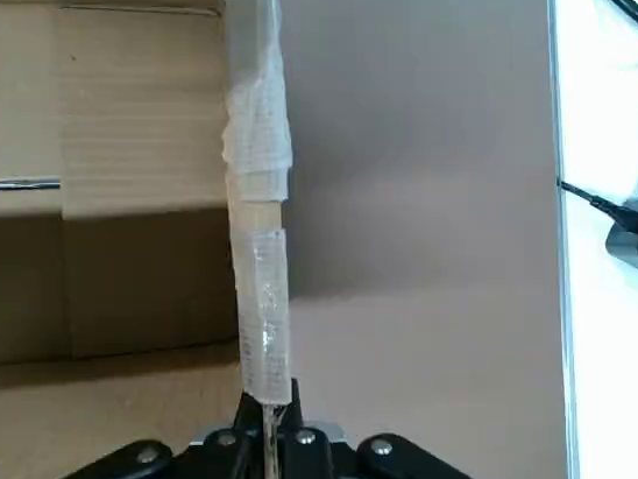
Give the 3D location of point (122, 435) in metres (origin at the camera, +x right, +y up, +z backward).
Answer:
(-0.097, -0.097, -0.218)

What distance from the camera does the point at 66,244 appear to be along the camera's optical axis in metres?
0.278

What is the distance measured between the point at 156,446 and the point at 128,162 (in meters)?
0.219

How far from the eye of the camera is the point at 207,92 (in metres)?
0.293

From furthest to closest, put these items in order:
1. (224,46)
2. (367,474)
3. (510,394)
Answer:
1. (510,394)
2. (224,46)
3. (367,474)

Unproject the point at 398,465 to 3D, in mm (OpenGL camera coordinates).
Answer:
(17, -49, -98)

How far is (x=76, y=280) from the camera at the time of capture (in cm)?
28.1

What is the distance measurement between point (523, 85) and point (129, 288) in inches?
13.12

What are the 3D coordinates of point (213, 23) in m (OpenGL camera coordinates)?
(-0.069, 0.140, -0.290)

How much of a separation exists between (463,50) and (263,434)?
1.077 ft

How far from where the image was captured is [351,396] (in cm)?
33.5

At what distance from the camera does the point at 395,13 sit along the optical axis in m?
0.338

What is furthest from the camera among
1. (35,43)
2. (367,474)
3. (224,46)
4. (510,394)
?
(510,394)

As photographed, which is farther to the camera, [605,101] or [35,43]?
[605,101]

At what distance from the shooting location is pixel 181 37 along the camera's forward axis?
28.9 centimetres

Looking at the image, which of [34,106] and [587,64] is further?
[587,64]

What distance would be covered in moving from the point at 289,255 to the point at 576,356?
25.5 centimetres

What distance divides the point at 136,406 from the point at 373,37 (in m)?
0.293

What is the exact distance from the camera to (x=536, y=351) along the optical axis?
0.369 meters

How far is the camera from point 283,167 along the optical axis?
119 mm

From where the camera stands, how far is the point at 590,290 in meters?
0.380

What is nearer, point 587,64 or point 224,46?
point 224,46

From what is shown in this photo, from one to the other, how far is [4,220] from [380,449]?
0.275m
